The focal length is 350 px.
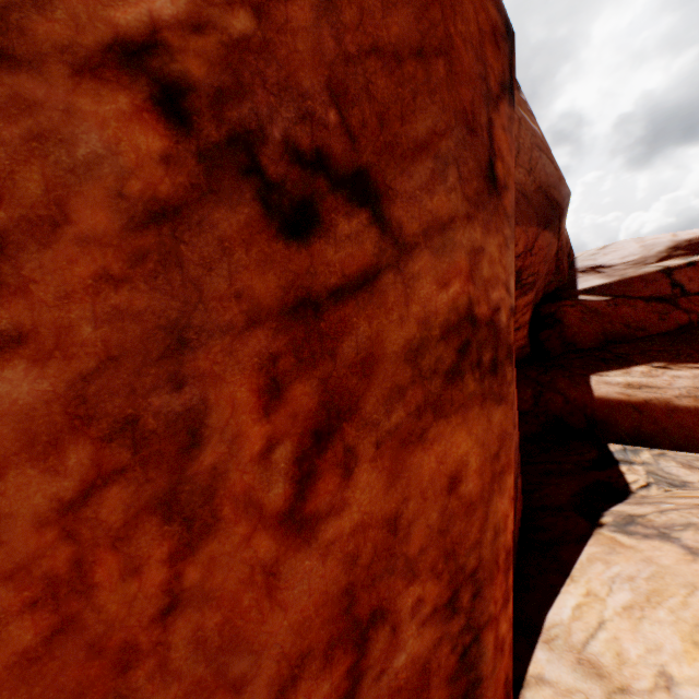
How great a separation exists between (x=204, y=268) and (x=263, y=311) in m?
0.28

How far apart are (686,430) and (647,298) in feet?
16.9

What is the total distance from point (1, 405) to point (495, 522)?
8.01 ft

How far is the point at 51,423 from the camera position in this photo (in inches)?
46.9

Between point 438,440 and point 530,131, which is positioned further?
point 530,131

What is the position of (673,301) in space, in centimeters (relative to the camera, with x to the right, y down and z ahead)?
(1042, -153, 1124)

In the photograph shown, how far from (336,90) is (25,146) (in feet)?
3.91

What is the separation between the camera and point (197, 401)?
4.50 ft

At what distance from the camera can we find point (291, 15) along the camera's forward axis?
1457 millimetres

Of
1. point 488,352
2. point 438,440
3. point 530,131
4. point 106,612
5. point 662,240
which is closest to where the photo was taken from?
point 106,612

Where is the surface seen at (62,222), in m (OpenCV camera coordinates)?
(-0.97, -0.43, 1.18)

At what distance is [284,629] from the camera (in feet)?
5.10

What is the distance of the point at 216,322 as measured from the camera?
4.56 ft

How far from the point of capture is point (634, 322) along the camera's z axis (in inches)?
444

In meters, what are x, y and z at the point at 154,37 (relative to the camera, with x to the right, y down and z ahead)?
(-0.72, -1.15, 1.29)

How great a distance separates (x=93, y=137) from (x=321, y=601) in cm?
210

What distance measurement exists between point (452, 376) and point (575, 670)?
300 centimetres

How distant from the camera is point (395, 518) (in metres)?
1.77

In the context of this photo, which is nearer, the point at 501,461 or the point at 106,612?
the point at 106,612

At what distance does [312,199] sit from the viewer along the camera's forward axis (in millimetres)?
1526

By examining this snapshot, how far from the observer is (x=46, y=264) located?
1.17 metres

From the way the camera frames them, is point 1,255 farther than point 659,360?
No

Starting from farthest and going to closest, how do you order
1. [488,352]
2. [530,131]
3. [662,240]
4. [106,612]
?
[662,240], [530,131], [488,352], [106,612]
